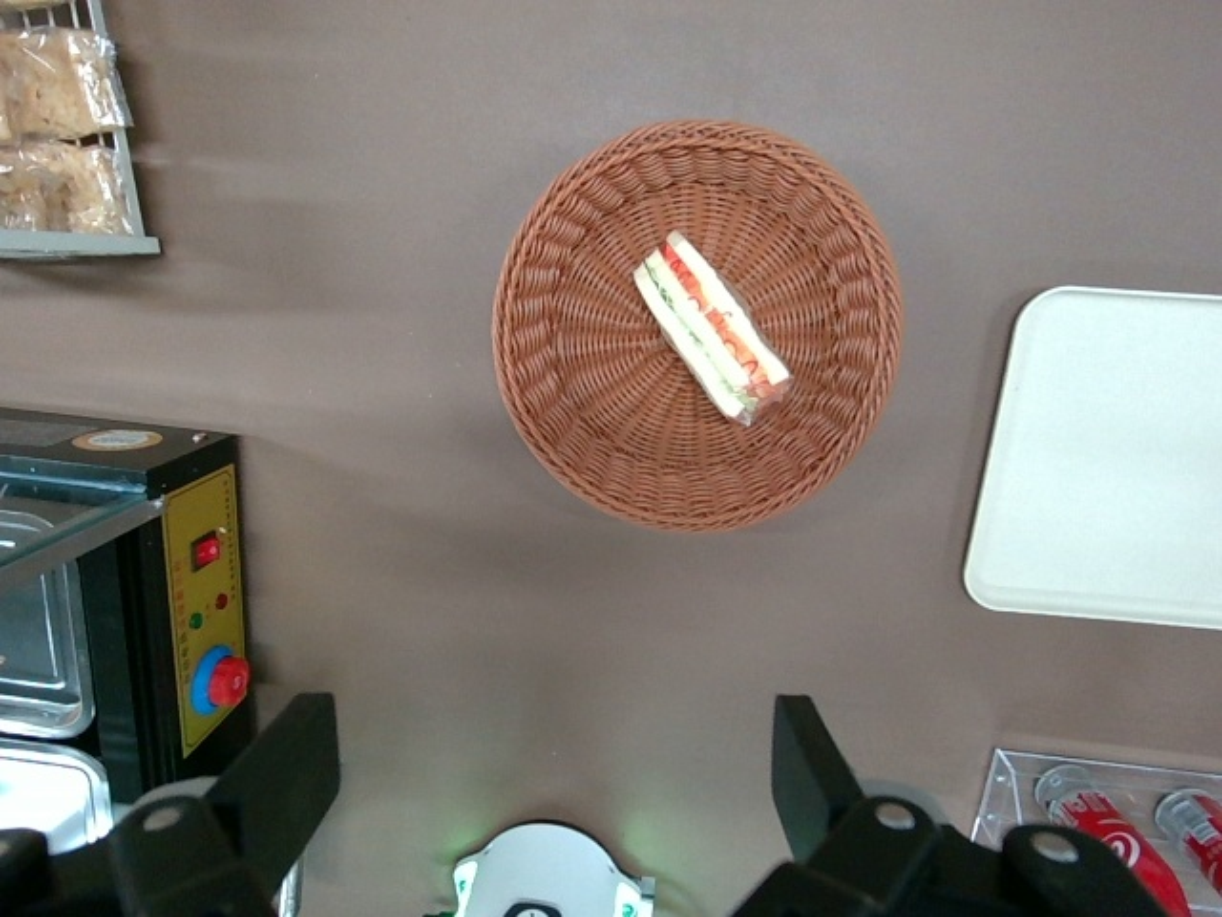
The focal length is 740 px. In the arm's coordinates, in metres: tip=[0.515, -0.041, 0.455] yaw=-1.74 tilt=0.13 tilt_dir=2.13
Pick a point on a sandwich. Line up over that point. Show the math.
Sandwich: at (711, 325)
Where the gripper would land: (649, 396)
Error right in the picture ≈ 0.044 m
Error up in the picture ≈ 0.060 m
Picture right, in the arm's axes = (cos(yaw), sin(yaw)) = (cos(-1.74), sin(-1.74)) = (-0.168, -0.986)
Picture up, in the arm's axes = (-sin(yaw), cos(yaw)) = (0.986, -0.168)
Move = error right × picture right + error up × picture up = 0.044 × (-0.168, -0.986) + 0.060 × (0.986, -0.168) = (0.052, -0.053) m
Target = tip + move = (0.515, -0.041) + (0.052, -0.053) = (0.567, -0.094) m
Distance to move = √(0.052² + (-0.053)²) = 0.074 m
Lined up before the move (within 0.02 m)? 0.074 ≥ 0.02, so no
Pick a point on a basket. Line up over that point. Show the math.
Basket: at (575, 409)
Where the gripper would land: (649, 396)
Error right in the picture ≈ -0.059 m
Error up in the picture ≈ -0.010 m
Picture right, in the arm's axes = (cos(yaw), sin(yaw)) = (cos(-1.74), sin(-1.74)) = (-0.168, -0.986)
Picture up, in the arm's axes = (-sin(yaw), cos(yaw)) = (0.986, -0.168)
Move = error right × picture right + error up × picture up = -0.059 × (-0.168, -0.986) + (-0.010) × (0.986, -0.168) = (0.000, 0.060) m
Target = tip + move = (0.515, -0.041) + (0.000, 0.060) = (0.515, 0.019) m
Distance to move = √(0.000² + 0.060²) = 0.060 m
Lined up before the move (within 0.02 m)? 0.060 ≥ 0.02, so no
